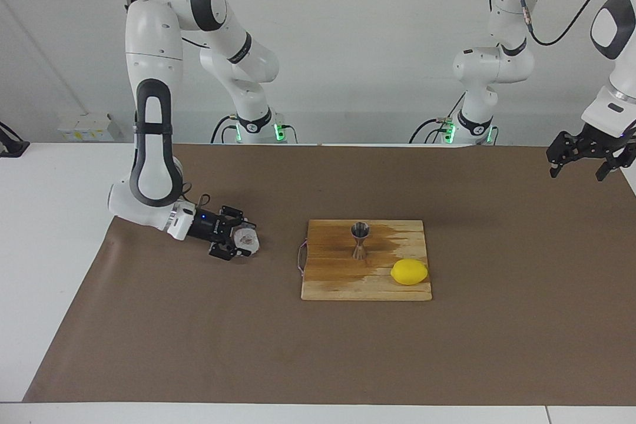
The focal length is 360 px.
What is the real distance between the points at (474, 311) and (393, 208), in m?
0.371
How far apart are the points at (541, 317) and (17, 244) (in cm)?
140.5
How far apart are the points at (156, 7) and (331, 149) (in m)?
0.636
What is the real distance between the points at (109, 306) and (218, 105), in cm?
124.5
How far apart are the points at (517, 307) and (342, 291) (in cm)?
44.1
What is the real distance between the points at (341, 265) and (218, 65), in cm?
72.5
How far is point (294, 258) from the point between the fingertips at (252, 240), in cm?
12.8
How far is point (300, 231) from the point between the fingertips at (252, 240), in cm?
13.3
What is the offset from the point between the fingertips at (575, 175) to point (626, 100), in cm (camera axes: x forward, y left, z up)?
-18.7, 3.3, 9.5
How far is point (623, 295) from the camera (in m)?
0.935
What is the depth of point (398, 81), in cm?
177.0
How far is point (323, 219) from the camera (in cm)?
104.9
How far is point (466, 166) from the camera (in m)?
1.196
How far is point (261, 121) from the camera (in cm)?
128.5
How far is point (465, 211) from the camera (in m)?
1.087
